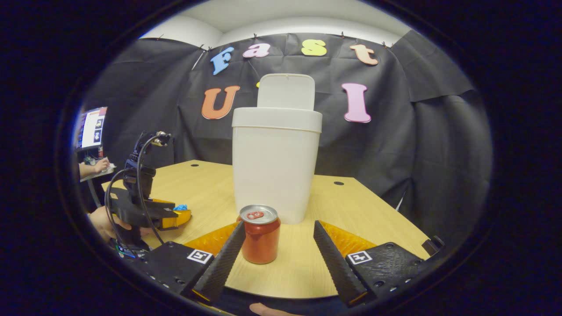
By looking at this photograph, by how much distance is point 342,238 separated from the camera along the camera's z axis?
10.0cm

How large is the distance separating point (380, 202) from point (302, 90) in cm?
57.4

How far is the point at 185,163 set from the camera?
834 millimetres

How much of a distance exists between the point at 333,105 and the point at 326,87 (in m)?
0.15

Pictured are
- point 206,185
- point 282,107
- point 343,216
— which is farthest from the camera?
point 206,185

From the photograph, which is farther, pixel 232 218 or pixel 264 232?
pixel 232 218

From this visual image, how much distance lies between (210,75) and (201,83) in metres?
0.11

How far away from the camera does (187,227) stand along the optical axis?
240 millimetres

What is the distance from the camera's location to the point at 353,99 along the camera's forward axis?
0.69 metres

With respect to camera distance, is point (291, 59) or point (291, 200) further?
point (291, 59)

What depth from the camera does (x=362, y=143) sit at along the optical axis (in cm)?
73.6

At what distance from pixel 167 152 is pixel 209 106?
1.844 feet

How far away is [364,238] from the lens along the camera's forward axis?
9.94 inches

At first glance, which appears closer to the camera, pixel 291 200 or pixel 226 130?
pixel 291 200

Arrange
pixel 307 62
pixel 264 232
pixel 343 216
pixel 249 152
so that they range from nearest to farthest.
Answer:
pixel 264 232 < pixel 249 152 < pixel 343 216 < pixel 307 62

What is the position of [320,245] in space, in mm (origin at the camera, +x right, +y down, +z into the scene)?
(37, 91, 110)

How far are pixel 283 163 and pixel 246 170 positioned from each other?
0.09 m

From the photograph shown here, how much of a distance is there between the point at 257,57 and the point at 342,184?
1.19 metres

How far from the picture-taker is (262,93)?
44.1 cm

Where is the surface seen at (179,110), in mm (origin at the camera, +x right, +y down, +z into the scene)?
(-897, -510, 884)

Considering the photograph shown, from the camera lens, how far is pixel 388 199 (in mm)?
726

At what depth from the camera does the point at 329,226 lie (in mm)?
126

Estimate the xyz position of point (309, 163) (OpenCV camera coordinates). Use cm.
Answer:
(5.7, 0.4, 30.0)
